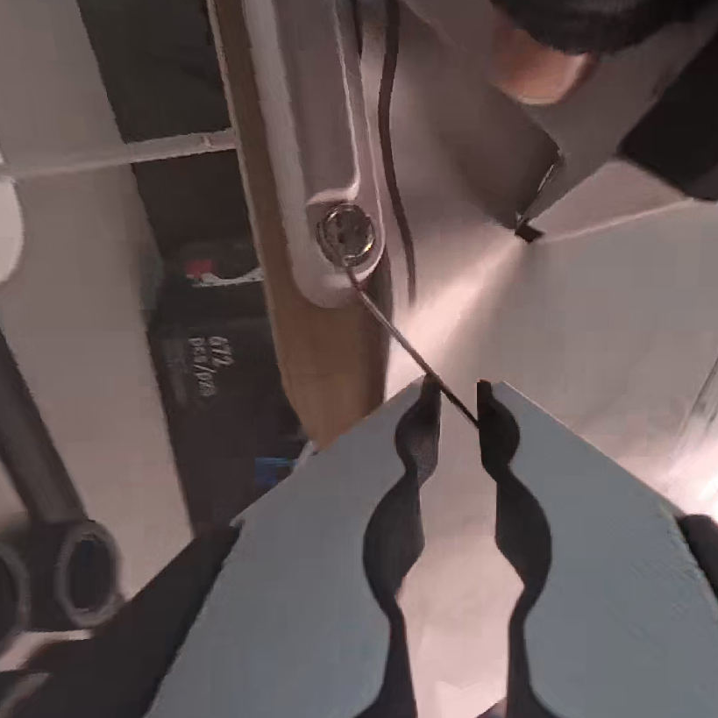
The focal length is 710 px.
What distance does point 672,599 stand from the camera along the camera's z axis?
75mm

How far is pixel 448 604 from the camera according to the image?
0.639 feet

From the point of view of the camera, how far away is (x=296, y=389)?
0.551 feet

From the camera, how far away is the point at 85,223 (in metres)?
0.370

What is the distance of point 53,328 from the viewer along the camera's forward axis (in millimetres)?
334

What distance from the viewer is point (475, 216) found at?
0.154 m

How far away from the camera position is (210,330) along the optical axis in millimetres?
401
